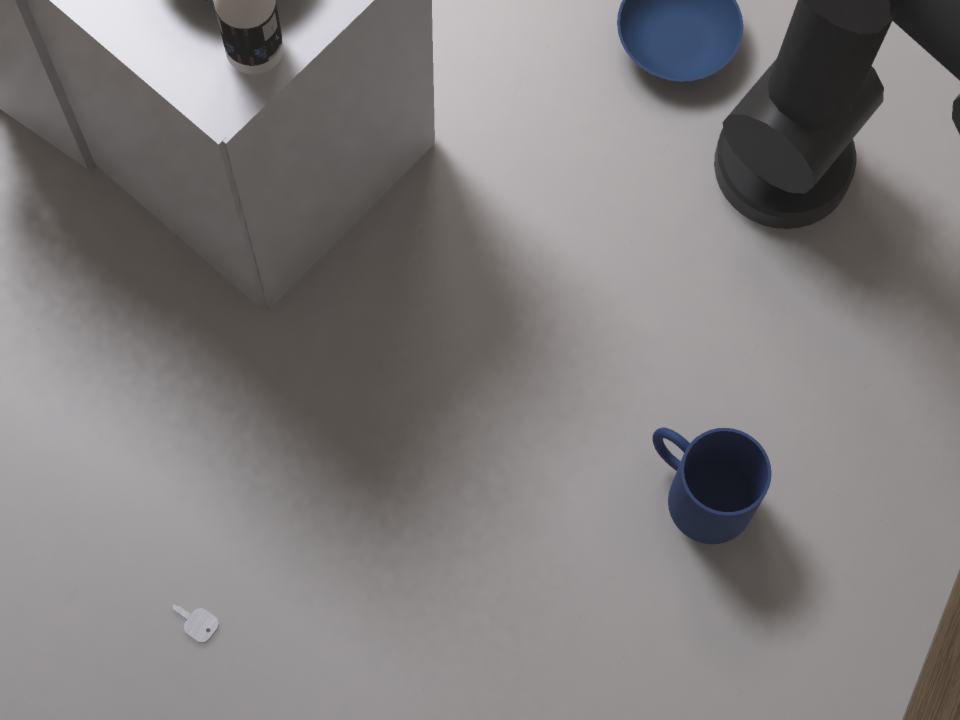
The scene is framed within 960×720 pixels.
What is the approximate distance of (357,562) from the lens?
6.008 ft

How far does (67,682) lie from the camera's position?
5.879 feet

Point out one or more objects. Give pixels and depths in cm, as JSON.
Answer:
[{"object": "mug", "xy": [715, 481], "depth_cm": 185.7}]

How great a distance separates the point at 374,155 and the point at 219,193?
22.3 centimetres

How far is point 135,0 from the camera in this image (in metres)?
1.590

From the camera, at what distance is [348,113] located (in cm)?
172.0

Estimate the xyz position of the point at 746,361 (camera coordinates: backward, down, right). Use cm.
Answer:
(-190.0, 0.1, 26.0)

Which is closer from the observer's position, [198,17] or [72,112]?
[198,17]

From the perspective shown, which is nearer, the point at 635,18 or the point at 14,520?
the point at 14,520

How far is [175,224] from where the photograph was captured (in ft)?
6.236

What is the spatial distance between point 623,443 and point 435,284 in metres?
0.244

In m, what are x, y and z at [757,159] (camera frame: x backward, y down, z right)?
(-1.856, -0.191, 0.264)

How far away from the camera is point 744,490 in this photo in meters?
1.854

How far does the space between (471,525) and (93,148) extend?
1.713ft

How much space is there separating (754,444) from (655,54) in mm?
463

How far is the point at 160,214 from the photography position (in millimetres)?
1916

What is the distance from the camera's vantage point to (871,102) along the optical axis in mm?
1826

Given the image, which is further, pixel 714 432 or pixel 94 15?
pixel 714 432
